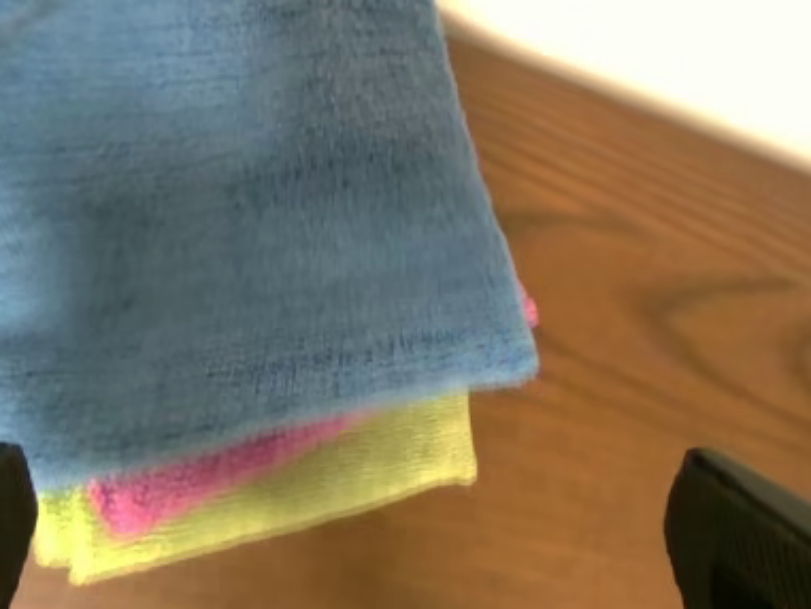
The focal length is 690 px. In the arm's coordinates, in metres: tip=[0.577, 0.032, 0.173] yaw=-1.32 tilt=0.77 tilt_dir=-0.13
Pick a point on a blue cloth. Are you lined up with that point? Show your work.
Blue cloth: pixel (171, 128)
Where the gripper would land, going straight down: (223, 445)
Error right in the picture ~ -0.018 m
Error up in the picture ~ 0.084 m
Picture right, in the arm's axes = (cos(yaw), sin(yaw)) = (cos(-1.32), sin(-1.32)) = (0.248, -0.969)
Picture up, in the arm's axes = (-sin(yaw), cos(yaw)) = (0.969, 0.248)
Move = error right * picture right + error up * picture up = -0.018 * (0.248, -0.969) + 0.084 * (0.969, 0.248) = (0.077, 0.038) m
Goal = tip + move = (0.577, 0.032) + (0.077, 0.038) = (0.654, 0.070) m
Distance to move = sqrt(0.077**2 + 0.038**2) = 0.086 m
Lined up (within 0.02 m)? 0.086 >= 0.02, so no
